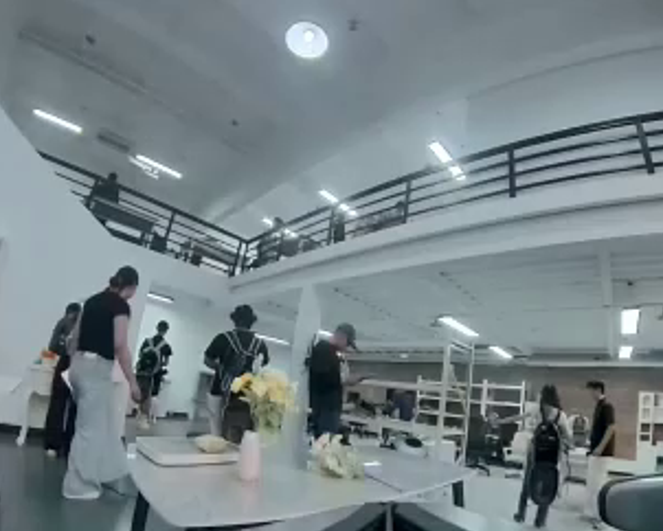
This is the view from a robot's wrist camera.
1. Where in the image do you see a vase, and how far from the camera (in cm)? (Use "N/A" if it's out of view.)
x=249, y=453, 72 centimetres
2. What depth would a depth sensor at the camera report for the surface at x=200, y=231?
The z-distance from the camera to the surface at x=200, y=231 is 561 centimetres.
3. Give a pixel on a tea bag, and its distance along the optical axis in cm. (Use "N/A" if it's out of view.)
N/A
